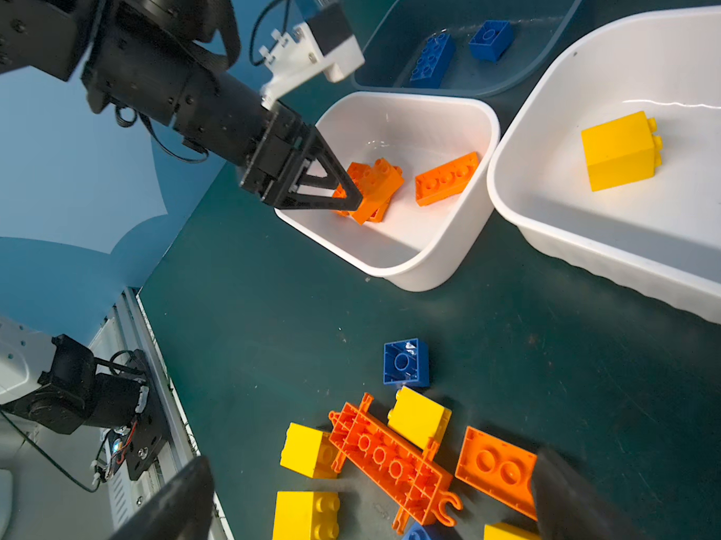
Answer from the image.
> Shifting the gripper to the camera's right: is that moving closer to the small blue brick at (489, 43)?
yes
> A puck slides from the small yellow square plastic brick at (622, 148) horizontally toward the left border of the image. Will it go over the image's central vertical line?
yes
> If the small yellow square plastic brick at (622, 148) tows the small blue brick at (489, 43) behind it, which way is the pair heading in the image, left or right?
right
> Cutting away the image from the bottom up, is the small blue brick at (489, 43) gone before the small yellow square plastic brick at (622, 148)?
no
